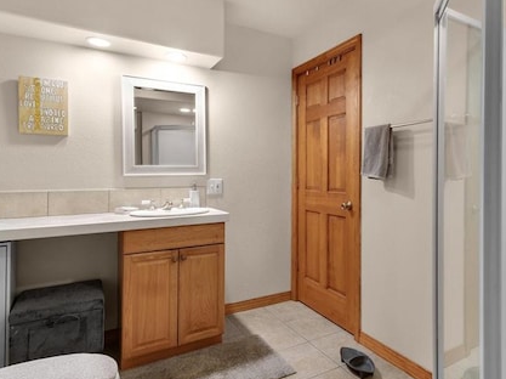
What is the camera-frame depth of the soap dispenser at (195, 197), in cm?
246.3
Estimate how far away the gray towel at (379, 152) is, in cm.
203.5
